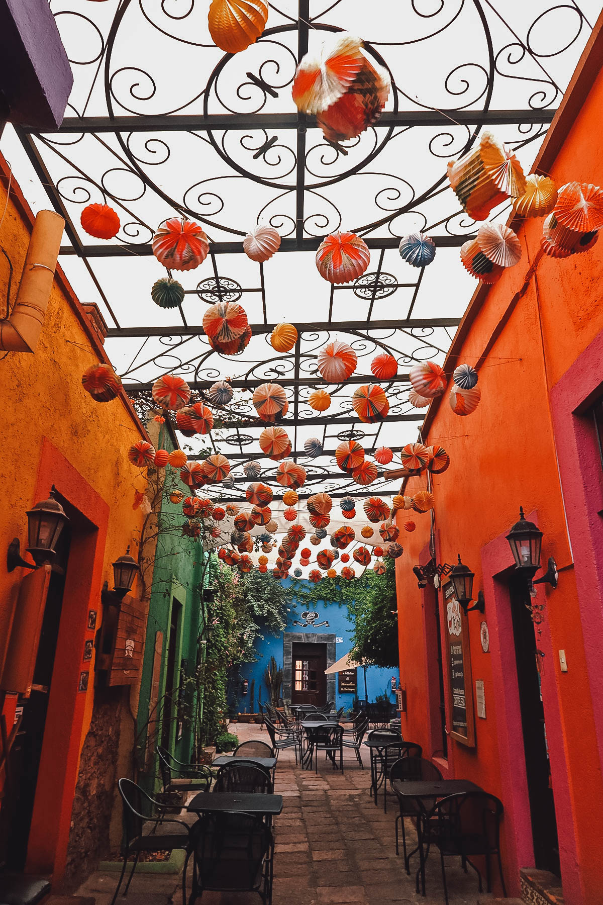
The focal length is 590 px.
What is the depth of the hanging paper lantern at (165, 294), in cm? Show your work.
Edge pixels: (151, 292), (184, 292)
Physical size ~ 22.7 cm
Size in pixels = 184 - 151 = 33 px
Distance from the camera = focal length * physical size / size in pixels = 590 * 22.7 / 33 = 405.8 cm
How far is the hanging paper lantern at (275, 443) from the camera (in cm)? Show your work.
Edge pixels: (276, 426), (276, 460)
Physical size ~ 29.9 cm
Size in pixels = 460 - 426 = 34 px
Distance from the camera = focal length * physical size / size in pixels = 590 * 29.9 / 34 = 518.9 cm
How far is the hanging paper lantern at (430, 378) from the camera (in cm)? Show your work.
Edge pixels: (409, 379), (446, 379)
Physical size ~ 26.5 cm
Size in pixels = 446 - 409 = 37 px
Distance from the camera = focal length * physical size / size in pixels = 590 * 26.5 / 37 = 422.6 cm
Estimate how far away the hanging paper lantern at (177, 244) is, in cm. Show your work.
Edge pixels: (152, 244), (208, 244)
Physical size ~ 31.8 cm
Size in pixels = 208 - 152 = 56 px
Distance from the camera = focal length * physical size / size in pixels = 590 * 31.8 / 56 = 335.0 cm
